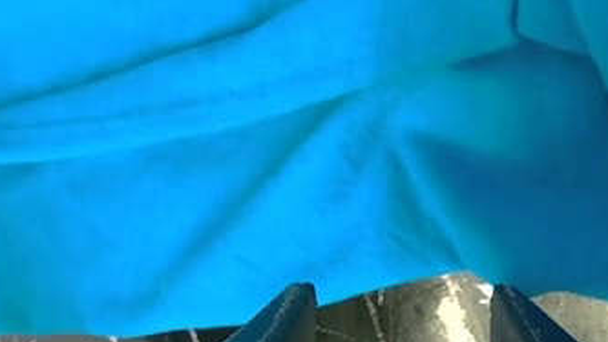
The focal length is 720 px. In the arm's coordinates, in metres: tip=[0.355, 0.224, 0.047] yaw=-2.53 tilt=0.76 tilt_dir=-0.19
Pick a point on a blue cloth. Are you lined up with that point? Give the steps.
Blue cloth: pixel (188, 39)
Spot straight below the gripper: (457, 264)
Gap right in the picture ≈ -0.088 m
Gap up in the picture ≈ 0.047 m
Picture right, in the arm's axes = (cos(yaw), sin(yaw)) = (cos(-2.53), sin(-2.53)) = (-0.819, -0.574)
Picture up, in the arm's axes = (-sin(yaw), cos(yaw)) = (0.574, -0.819)
Move = gap right × picture right + gap up × picture up = -0.088 × (-0.819, -0.574) + 0.047 × (0.574, -0.819) = (0.099, 0.012) m
New position = tip + move = (0.355, 0.224) + (0.099, 0.012) = (0.454, 0.236) m
Length of the move = √(0.099² + 0.012²) = 0.100 m
Lined up (within 0.02 m)? 0.100 ≥ 0.02, so no
